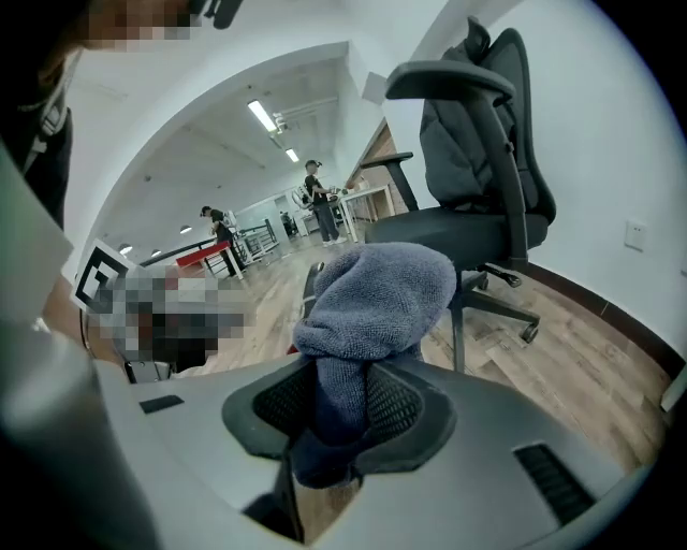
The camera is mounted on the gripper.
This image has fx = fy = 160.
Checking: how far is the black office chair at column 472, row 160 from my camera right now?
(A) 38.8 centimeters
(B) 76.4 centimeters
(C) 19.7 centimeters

(A) 38.8 centimeters

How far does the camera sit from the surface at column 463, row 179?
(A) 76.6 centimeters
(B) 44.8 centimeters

(B) 44.8 centimeters

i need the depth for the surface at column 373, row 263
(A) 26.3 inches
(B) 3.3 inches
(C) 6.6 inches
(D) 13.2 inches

(B) 3.3 inches

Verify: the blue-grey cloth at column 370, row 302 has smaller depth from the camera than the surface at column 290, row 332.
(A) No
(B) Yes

(B) Yes

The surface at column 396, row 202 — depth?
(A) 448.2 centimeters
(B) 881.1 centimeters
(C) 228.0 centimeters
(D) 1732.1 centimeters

(C) 228.0 centimeters

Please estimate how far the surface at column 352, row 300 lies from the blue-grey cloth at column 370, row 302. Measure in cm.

1.0 centimeters.

